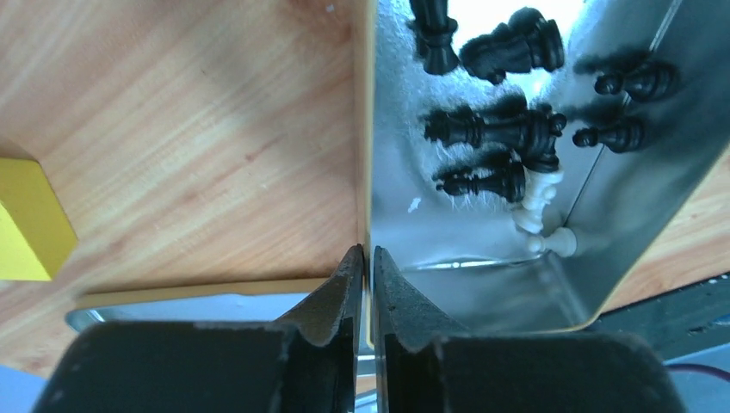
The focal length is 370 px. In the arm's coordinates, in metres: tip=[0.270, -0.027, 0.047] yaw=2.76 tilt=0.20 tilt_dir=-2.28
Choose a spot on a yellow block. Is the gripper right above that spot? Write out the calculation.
Yellow block: pixel (36, 231)
Going straight down, the gripper lands at: (364, 202)
Error right in the image: about -0.139 m
Error up in the image: about 0.000 m
Image right, in the arm's axes = (cos(yaw), sin(yaw)) = (cos(2.76), sin(2.76)) = (-0.928, 0.372)
Image up, in the arm's axes = (-sin(yaw), cos(yaw)) = (-0.372, -0.928)
Move = error right * image right + error up * image up = -0.139 * (-0.928, 0.372) + 0.000 * (-0.372, -0.928) = (0.129, -0.052) m
New position = tip + move = (0.270, -0.027) + (0.129, -0.052) = (0.399, -0.079) m
Distance to move = sqrt(0.129^2 + (-0.052)^2) = 0.139 m
Lined up (within 0.02 m)? 0.139 >= 0.02, so no
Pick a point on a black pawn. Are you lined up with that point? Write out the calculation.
Black pawn: pixel (621, 137)
Going straight down, the gripper lands at: (364, 202)
Error right in the image: about 0.102 m
Error up in the image: about 0.039 m
Image right, in the arm's axes = (cos(yaw), sin(yaw)) = (cos(2.76), sin(2.76)) = (-0.928, 0.372)
Image up, in the arm's axes = (-sin(yaw), cos(yaw)) = (-0.372, -0.928)
Move = error right * image right + error up * image up = 0.102 * (-0.928, 0.372) + 0.039 * (-0.372, -0.928) = (-0.109, 0.002) m
New position = tip + move = (0.270, -0.027) + (-0.109, 0.002) = (0.161, -0.025) m
Distance to move = sqrt((-0.109)^2 + 0.002^2) = 0.109 m
Lined up (within 0.02 m)? 0.109 >= 0.02, so no
